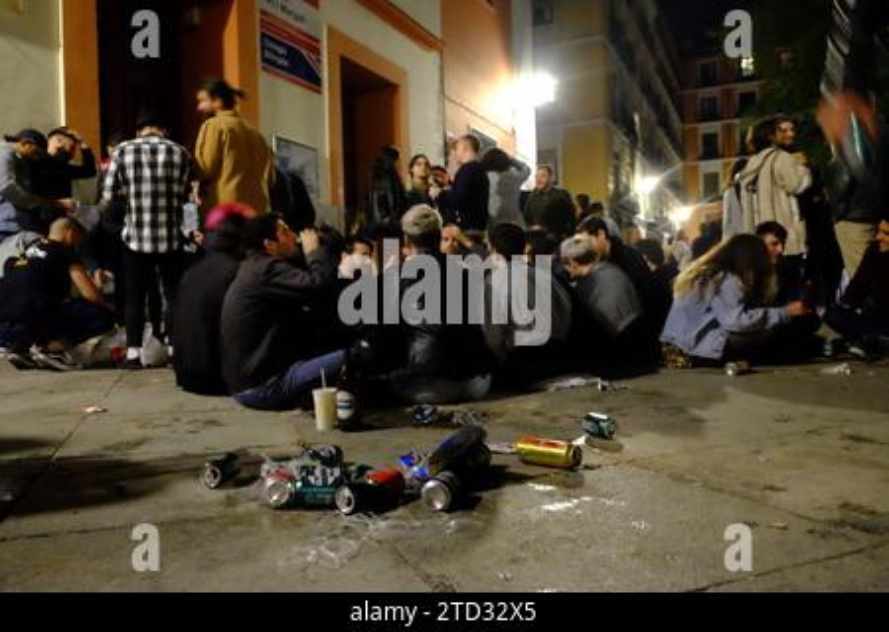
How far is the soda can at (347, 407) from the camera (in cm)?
384.8
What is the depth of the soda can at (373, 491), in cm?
260.9
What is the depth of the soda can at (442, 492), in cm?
261.3
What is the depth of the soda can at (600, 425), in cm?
358.0
